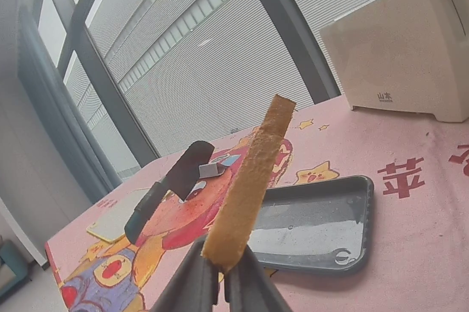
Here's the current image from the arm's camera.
Measure the width of the bread at 249,186 from the image. (in centimeters) Roughly is fine. Leave out the unit. 1
